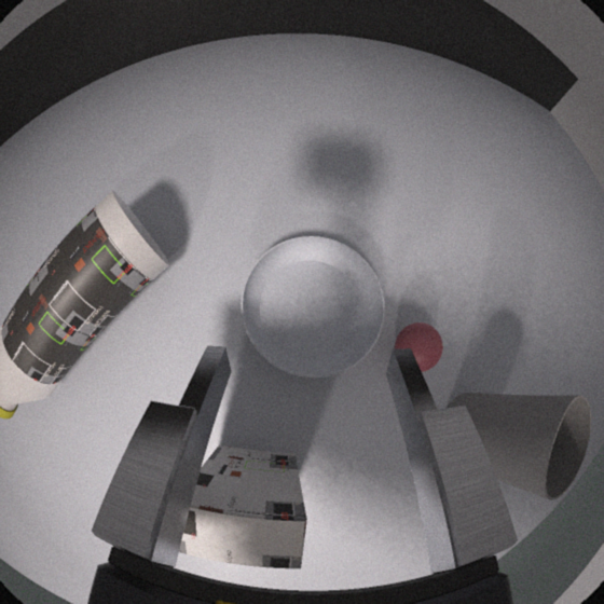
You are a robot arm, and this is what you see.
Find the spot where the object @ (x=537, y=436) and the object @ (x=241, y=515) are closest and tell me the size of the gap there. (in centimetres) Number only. 11.1
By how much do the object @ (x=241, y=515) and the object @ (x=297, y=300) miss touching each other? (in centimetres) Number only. 5.5
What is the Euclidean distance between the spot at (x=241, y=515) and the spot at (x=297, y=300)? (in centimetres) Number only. 13.5
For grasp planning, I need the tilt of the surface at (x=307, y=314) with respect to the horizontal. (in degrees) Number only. 0
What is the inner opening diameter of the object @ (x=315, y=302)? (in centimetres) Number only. 9.0
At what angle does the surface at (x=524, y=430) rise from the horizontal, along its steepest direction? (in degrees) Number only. 90
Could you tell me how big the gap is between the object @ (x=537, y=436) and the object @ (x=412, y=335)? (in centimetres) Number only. 4.3
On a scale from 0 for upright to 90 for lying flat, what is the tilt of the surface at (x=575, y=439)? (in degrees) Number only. 0
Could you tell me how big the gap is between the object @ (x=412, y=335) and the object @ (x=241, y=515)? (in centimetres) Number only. 9.2
